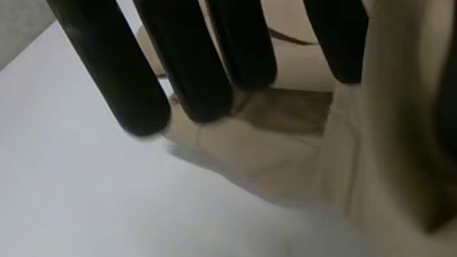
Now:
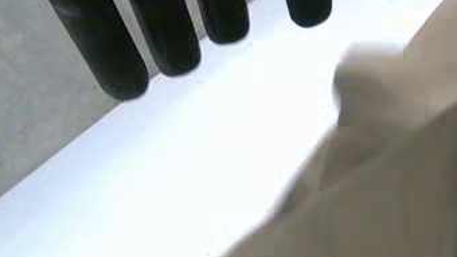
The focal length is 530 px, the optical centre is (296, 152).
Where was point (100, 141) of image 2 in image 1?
[59, 48]
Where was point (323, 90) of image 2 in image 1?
out of view
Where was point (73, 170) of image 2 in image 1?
[33, 83]
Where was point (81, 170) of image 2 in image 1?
[43, 82]
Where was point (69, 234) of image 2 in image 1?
[48, 156]
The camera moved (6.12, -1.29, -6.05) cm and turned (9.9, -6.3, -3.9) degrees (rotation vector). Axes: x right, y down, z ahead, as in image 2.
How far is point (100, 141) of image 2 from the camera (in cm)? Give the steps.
Match in image 1: (59, 48)
Lens distortion: small
With the camera's turn undone = (59, 48) rotated by (-9.9, 6.3, 3.9) degrees = (134, 130)
Parallax in x = 134 - 100 = 34 px
Pixels from centre = 134 - 296 = -162 px
Depth = (focal length * move right - pixels from centre * move ahead) / parallax = (530 * 6.12 - (-162) * (-6.05)) / 34 = (3243.6 - 980.1) / 34 = 2263.5 / 34 = 66.6 cm
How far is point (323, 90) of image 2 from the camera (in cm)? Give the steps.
Match in image 1: out of view, so can't triangulate
Depth ≈ 49.7 cm
